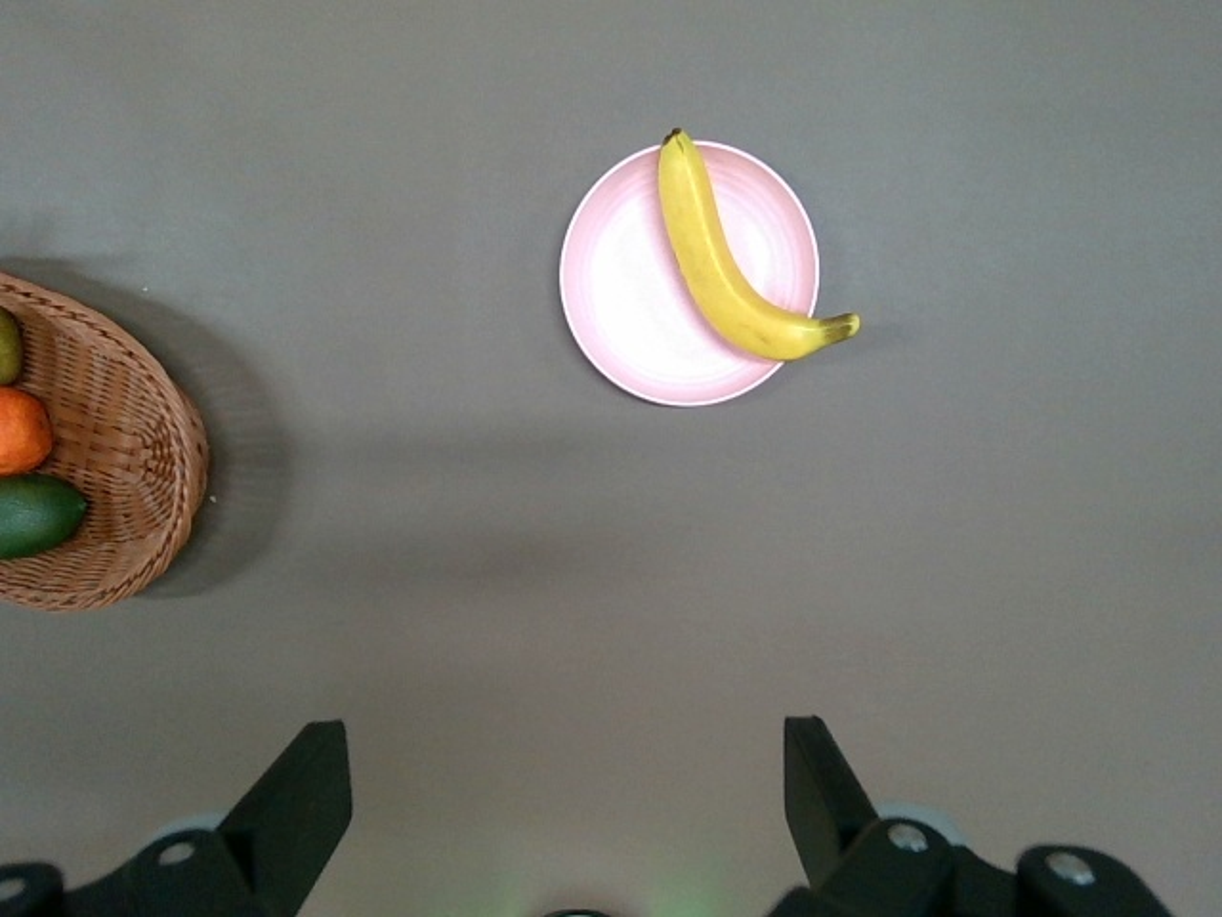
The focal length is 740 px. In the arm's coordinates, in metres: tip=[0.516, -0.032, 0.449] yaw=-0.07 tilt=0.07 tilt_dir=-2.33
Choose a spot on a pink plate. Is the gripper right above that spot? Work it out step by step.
Pink plate: at (638, 325)
Where the gripper would land: (620, 442)
Offset right in the image ≈ 0.016 m
Offset up in the image ≈ 0.093 m
Image right, in the arm's axes = (cos(yaw), sin(yaw)) = (cos(-0.07), sin(-0.07)) = (0.998, -0.070)
Image up, in the arm's axes = (-sin(yaw), cos(yaw)) = (0.070, 0.998)
Move = offset right × image right + offset up × image up = 0.016 × (0.998, -0.070) + 0.093 × (0.070, 0.998) = (0.022, 0.092) m
New position = tip + move = (0.516, -0.032) + (0.022, 0.092) = (0.538, 0.060) m
Distance to move = √(0.022² + 0.092²) = 0.095 m
Lined up (within 0.02 m)? 0.095 ≥ 0.02, so no
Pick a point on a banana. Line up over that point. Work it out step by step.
Banana: at (757, 325)
Where the gripper would land: (620, 442)
Offset right in the image ≈ 0.102 m
Offset up in the image ≈ 0.091 m
Image right, in the arm's axes = (cos(yaw), sin(yaw)) = (cos(-0.07), sin(-0.07)) = (0.998, -0.070)
Image up, in the arm's axes = (-sin(yaw), cos(yaw)) = (0.070, 0.998)
Move = offset right × image right + offset up × image up = 0.102 × (0.998, -0.070) + 0.091 × (0.070, 0.998) = (0.108, 0.084) m
New position = tip + move = (0.516, -0.032) + (0.108, 0.084) = (0.624, 0.052) m
Distance to move = √(0.108² + 0.084²) = 0.137 m
Lined up to begin with (within 0.02 m)? 0.137 ≥ 0.02, so no
